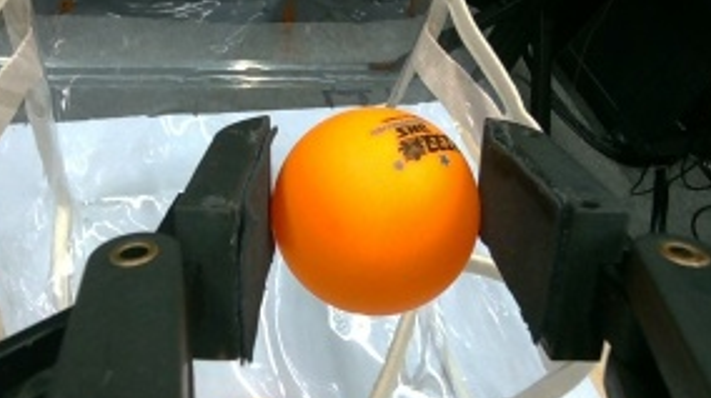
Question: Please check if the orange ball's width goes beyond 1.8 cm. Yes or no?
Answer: Yes.

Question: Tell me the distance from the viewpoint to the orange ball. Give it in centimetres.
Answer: It's about 7.7 cm away.

